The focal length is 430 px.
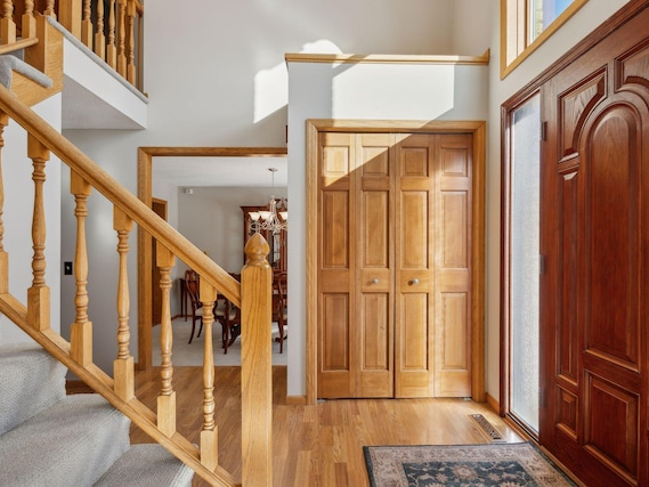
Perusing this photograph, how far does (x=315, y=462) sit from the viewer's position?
2.29m

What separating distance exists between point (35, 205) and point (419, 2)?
12.0ft

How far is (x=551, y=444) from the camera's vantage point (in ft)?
7.49

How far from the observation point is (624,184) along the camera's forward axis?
175 cm

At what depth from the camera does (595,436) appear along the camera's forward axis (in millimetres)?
1935

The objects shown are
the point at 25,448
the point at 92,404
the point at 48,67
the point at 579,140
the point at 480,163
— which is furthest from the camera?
the point at 480,163

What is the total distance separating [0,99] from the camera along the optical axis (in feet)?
4.65

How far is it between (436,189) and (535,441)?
1.74m

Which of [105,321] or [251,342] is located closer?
[251,342]

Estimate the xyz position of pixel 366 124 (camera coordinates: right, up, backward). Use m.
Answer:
(0.31, 0.86, -3.10)

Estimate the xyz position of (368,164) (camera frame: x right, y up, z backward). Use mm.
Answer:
(327, 578, -3143)

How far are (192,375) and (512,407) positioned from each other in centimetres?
263

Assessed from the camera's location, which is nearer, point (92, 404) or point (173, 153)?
point (92, 404)

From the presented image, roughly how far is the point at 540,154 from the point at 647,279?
102 cm

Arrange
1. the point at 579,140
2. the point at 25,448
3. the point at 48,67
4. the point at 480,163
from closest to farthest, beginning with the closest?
1. the point at 25,448
2. the point at 579,140
3. the point at 48,67
4. the point at 480,163

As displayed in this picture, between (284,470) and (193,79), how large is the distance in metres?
3.21

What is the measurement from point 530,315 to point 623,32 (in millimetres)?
1562

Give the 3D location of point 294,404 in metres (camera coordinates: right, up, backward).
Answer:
(-0.21, -1.16, -3.10)

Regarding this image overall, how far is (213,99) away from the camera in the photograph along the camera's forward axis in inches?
149

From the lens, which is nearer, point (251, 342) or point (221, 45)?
point (251, 342)

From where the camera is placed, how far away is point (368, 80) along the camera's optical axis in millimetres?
3104

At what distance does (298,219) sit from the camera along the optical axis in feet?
10.2

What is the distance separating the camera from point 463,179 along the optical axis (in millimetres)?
3164
